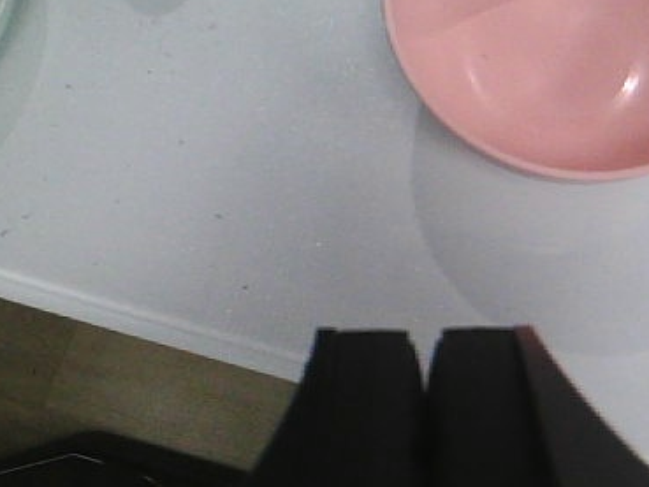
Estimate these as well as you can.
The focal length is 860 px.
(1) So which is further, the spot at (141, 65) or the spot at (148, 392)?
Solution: The spot at (148, 392)
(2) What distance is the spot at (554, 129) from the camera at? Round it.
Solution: 13 inches
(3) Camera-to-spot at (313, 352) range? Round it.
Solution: 4 inches
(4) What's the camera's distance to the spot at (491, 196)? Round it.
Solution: 13 inches
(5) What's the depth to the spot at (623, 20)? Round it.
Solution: 13 inches
